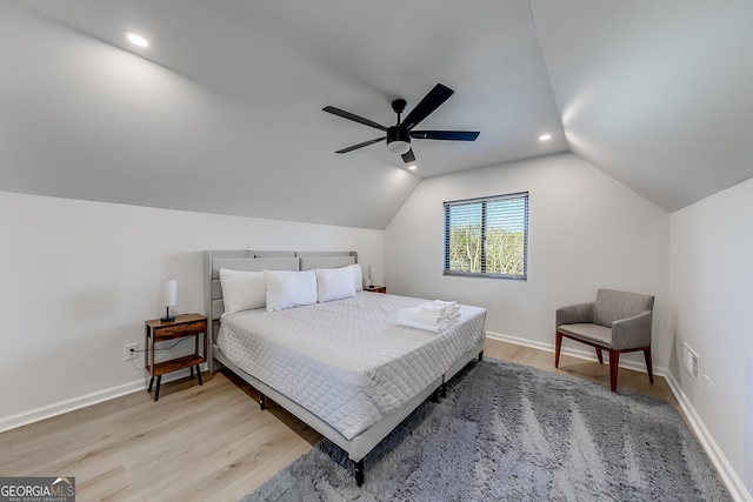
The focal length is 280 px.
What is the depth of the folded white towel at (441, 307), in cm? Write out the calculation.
Edges: (419, 306), (459, 309)
Real size ≈ 36.1 cm
Apparent size = √((459 − 419)² + (309 − 306)²) = 40 px
Distance = focal length × real size / apparent size = 280 × 36.1 / 40 = 252.7 cm
